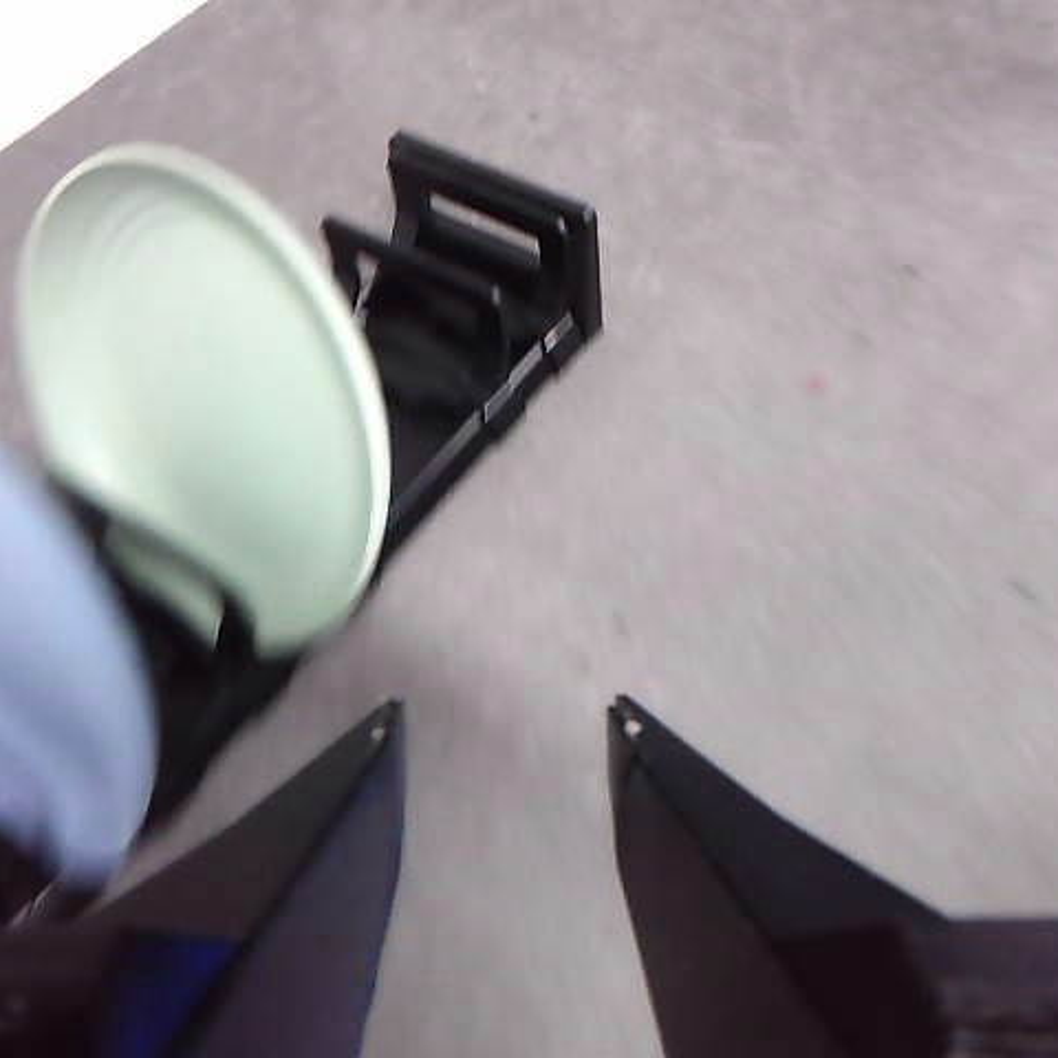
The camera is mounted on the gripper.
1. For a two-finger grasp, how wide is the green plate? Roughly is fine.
19 cm
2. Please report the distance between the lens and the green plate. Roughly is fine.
40 cm
